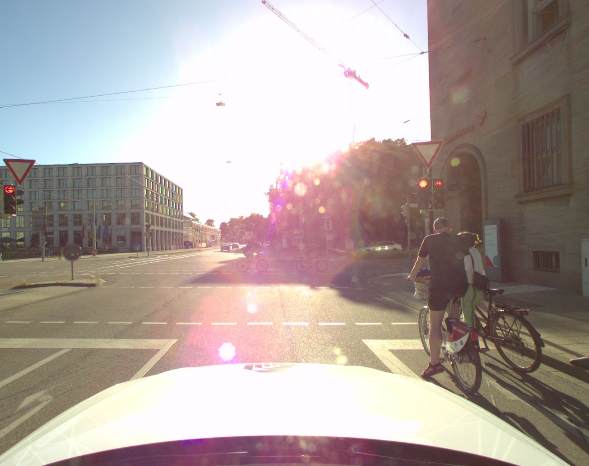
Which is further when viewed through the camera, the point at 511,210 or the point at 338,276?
the point at 338,276

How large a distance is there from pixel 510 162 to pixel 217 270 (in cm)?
1391

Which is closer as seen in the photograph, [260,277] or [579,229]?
[579,229]

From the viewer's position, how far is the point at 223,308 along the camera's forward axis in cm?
753

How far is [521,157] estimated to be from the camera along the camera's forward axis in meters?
10.0

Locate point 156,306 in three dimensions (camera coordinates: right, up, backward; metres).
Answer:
(-3.48, -1.82, -7.64)

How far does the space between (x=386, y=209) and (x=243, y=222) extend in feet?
130

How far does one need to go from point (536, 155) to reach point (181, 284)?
11.9m

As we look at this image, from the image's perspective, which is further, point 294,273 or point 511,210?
point 294,273

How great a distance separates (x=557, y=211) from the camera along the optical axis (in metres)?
8.94

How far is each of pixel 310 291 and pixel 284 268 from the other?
876 centimetres

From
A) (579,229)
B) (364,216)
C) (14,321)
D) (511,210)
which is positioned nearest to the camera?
(14,321)

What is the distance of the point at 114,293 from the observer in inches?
376

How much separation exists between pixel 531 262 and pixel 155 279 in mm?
13446

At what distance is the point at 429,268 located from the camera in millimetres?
3924

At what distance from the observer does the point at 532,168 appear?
385 inches

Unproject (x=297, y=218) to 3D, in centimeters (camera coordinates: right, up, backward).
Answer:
(18, 215, -4875)

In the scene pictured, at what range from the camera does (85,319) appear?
6.25 metres

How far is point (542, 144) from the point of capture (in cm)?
964

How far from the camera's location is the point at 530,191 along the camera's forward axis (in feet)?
31.5

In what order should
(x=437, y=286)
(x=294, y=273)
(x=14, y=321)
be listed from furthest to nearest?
1. (x=294, y=273)
2. (x=14, y=321)
3. (x=437, y=286)

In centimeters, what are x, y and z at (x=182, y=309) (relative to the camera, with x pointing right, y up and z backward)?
(-271, -179, -734)

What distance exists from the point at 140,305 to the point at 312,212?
38121 millimetres
